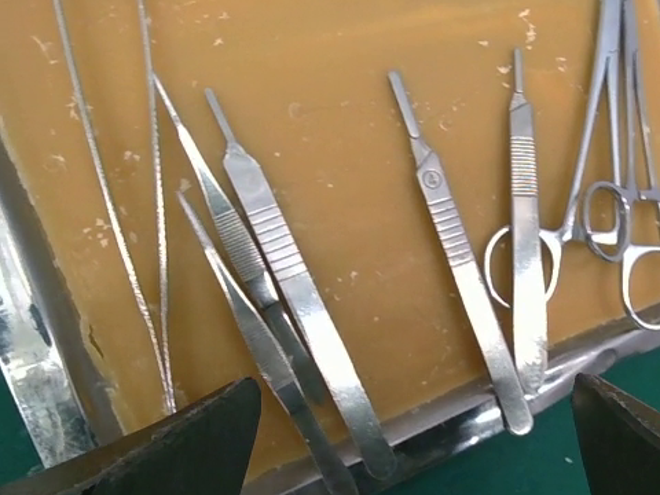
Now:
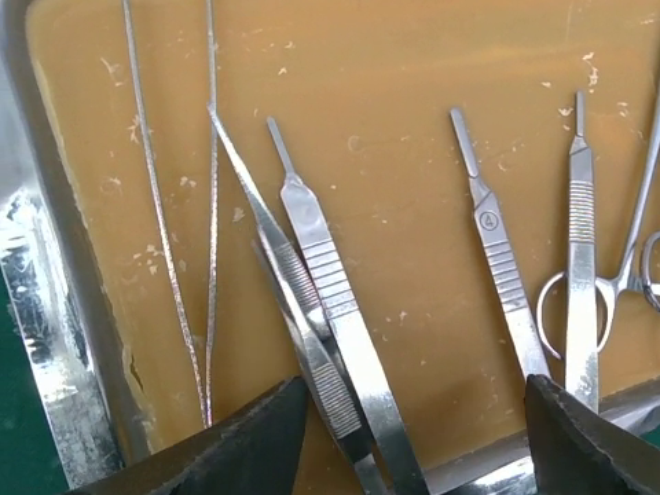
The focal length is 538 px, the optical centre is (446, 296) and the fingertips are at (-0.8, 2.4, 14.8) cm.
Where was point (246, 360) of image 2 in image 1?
[201, 325]
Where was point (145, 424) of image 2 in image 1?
[108, 390]
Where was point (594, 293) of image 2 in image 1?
[539, 245]
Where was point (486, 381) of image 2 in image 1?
[438, 334]
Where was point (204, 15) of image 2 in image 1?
out of view
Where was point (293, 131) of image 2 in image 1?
[232, 101]
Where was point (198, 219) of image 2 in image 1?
[145, 191]
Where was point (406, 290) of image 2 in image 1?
[355, 250]
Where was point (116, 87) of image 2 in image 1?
[50, 65]
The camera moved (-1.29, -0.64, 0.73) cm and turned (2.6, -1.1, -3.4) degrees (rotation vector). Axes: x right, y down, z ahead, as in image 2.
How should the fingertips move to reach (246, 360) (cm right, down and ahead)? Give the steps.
Same point in image 1: (201, 325)
Lens distortion: small
With the camera's turn undone = (201, 325) rotated by (-2.6, 1.1, 3.4) degrees = (211, 335)
Parallax in x = 211 - 246 = -35 px
Pixels from centre = 211 - 446 = -235 px
Depth = (focal length * move right - pixels from centre * move ahead) / parallax = (538 * (-1.29) - (-235) * 0.73) / (-35) = (-694.02 - (-171.55)) / (-35) = -522.47 / (-35) = 14.9 cm
Right of the camera = (x - centre x) * depth / focal length = (246 - 446) * 14.9 / 538 = -5.5 cm
Down from the camera = (y - centre y) * depth / focal length = (360 - 296) * 14.9 / 538 = 1.8 cm
Offset = (right, down, depth) - fingertips = (-5.5, 1.8, 14.9) - (-0.8, 2.4, 14.8) = (-4.7, -0.6, 0.1) cm
Would closing now pinch that exact spot? maybe
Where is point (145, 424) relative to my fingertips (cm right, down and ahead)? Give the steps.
Same point in image 1: (108, 390)
Lens distortion: small
With the camera's turn undone = (108, 390) rotated by (-2.6, 1.1, 3.4) degrees = (114, 394)
Parallax in x = 114 - 145 = -31 px
Pixels from centre = 114 - 446 = -332 px
Depth = (focal length * move right - pixels from centre * move ahead) / parallax = (538 * (-1.29) - (-332) * 0.73) / (-31) = (-694.02 - (-242.36)) / (-31) = -451.66 / (-31) = 14.6 cm
Right of the camera = (x - centre x) * depth / focal length = (145 - 446) * 14.6 / 538 = -8.2 cm
Down from the camera = (y - centre y) * depth / focal length = (424 - 296) * 14.6 / 538 = 3.5 cm
Offset = (right, down, depth) - fingertips = (-8.2, 3.5, 14.6) - (-0.8, 2.4, 14.8) = (-7.4, 1.1, -0.2) cm
Would closing now pinch that exact spot? no
